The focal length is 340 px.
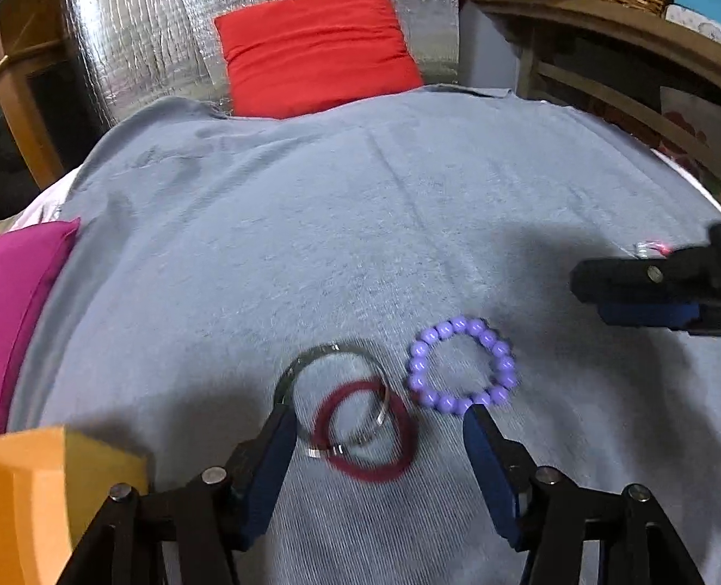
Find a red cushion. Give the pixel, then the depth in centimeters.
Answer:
(318, 44), 56.3 centimeters

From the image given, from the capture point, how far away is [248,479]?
0.070 metres

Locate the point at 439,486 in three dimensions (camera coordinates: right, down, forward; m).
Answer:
(0.035, 0.086, 0.129)

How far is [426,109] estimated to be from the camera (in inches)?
17.33

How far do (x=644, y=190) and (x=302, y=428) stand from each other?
16.47 inches

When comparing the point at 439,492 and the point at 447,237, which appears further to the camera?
the point at 447,237

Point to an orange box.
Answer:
[24, 523]

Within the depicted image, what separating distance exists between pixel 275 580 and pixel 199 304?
18.9 centimetres

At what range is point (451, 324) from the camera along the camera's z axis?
0.178 meters

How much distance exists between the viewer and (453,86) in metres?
0.539

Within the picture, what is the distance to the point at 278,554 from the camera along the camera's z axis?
11.7 centimetres

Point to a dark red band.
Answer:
(405,441)

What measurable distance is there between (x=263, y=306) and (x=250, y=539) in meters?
0.168

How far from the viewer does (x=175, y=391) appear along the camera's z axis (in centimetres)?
18.4

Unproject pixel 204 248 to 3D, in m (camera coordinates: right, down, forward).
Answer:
(-0.138, -0.041, 0.273)

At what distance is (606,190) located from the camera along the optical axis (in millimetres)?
267

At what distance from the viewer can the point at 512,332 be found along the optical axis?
0.568 ft

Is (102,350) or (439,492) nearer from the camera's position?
(439,492)

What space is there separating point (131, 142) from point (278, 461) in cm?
53.8

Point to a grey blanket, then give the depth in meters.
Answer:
[377,213], 0.261 meters

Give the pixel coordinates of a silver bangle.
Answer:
(296, 371)

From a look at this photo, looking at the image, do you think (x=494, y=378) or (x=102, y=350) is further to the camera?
(x=102, y=350)
